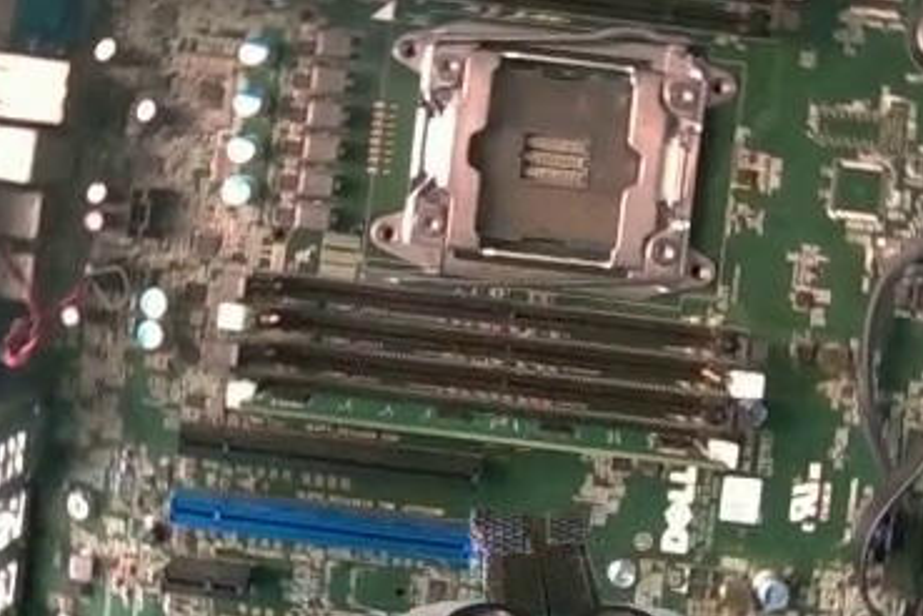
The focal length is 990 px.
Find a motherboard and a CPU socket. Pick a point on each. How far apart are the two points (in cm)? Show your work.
Motherboard: pixel (494, 189), depth ≈ 29.8 cm
CPU socket: pixel (554, 143), depth ≈ 29.8 cm
Difference in the image plane ≈ 2.3 cm
Depth difference = 29.8 - 29.8 = 0.0 cm
Total distance = √(difference in the image plane² + depth difference²) = √(2.3² + 0.0²) = 2.3 cm
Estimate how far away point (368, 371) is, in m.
0.297
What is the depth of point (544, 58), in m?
0.294
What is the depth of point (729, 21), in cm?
29.8
